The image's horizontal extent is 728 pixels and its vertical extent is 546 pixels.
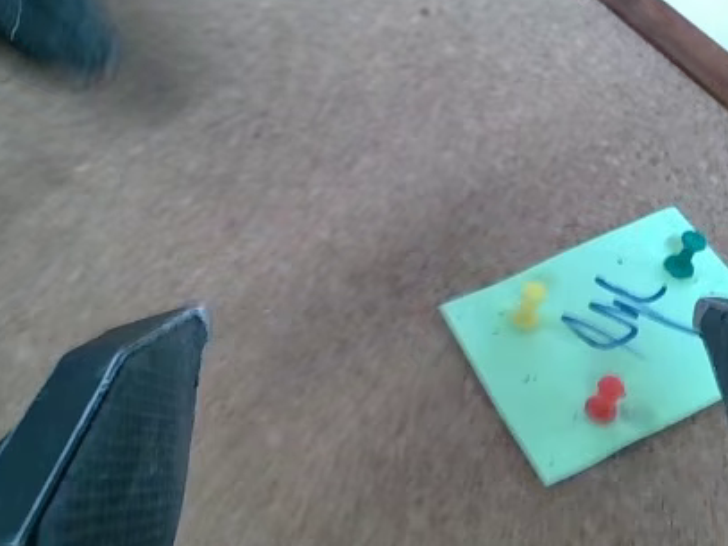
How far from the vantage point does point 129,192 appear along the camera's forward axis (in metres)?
0.21

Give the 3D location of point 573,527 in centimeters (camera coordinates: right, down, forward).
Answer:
(4.6, 5.6, 15.2)

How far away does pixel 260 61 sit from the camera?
234 mm

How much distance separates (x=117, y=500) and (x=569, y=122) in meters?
0.18

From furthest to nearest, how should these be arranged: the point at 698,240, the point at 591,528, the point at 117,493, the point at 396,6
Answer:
the point at 396,6
the point at 698,240
the point at 591,528
the point at 117,493

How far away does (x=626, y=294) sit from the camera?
7.15 inches

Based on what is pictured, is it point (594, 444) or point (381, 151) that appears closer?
point (594, 444)

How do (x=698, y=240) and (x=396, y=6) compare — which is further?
(x=396, y=6)

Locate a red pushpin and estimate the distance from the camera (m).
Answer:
[605, 396], 0.166 m

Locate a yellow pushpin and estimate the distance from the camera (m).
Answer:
(528, 305), 0.181 m

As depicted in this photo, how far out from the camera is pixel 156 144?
217 mm

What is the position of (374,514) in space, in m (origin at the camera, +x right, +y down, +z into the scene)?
(0.003, 0.054, 0.156)

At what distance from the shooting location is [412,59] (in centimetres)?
23.2

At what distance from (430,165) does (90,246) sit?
9.9 centimetres

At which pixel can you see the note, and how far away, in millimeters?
[601,337], 176 millimeters

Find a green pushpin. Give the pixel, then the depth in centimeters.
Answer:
[682, 256], 18.4 centimeters

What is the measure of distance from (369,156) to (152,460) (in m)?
0.14

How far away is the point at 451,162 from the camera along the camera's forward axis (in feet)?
0.69

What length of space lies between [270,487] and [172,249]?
73mm

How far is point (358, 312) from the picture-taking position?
183mm

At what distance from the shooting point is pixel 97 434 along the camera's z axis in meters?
0.07
